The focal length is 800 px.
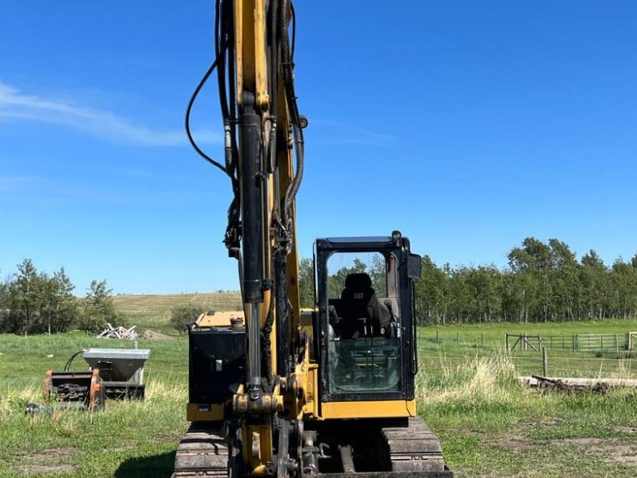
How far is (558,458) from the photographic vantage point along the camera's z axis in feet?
35.1

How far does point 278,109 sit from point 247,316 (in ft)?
6.24

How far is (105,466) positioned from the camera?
1072cm

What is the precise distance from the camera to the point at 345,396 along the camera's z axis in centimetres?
788

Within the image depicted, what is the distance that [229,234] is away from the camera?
16.9 ft

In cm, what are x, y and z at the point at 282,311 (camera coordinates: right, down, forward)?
(-23, 46, 503)

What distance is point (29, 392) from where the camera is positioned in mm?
17033

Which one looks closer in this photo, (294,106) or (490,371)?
(294,106)

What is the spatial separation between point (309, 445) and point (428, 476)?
1.13 m

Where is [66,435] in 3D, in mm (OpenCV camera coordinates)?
(-4192, 3270, 13058)

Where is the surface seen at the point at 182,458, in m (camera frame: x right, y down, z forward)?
(-1.26, 2.02, 7.25)

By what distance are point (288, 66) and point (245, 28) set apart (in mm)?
785

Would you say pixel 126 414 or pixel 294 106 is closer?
pixel 294 106

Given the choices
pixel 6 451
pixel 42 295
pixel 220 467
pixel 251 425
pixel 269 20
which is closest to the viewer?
pixel 251 425

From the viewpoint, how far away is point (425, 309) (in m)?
77.1

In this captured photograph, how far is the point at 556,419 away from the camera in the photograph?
46.9 feet

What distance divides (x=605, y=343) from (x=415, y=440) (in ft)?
142

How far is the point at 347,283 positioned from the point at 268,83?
3385 millimetres

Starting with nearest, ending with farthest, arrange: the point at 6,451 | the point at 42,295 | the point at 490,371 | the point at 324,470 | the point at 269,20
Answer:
the point at 269,20 → the point at 324,470 → the point at 6,451 → the point at 490,371 → the point at 42,295

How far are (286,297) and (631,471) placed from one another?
6.55m

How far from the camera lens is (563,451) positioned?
1124 centimetres

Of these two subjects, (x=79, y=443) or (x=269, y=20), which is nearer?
(x=269, y=20)

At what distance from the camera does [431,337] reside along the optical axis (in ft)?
182
